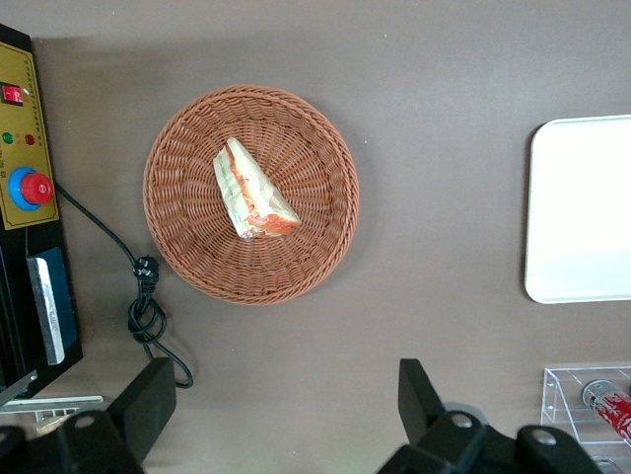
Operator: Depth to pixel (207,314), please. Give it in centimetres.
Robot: 60.6
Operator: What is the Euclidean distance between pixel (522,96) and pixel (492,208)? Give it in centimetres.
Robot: 15.7
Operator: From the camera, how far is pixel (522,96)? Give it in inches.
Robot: 20.4
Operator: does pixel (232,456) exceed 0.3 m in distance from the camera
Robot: yes
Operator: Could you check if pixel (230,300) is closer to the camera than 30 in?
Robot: yes
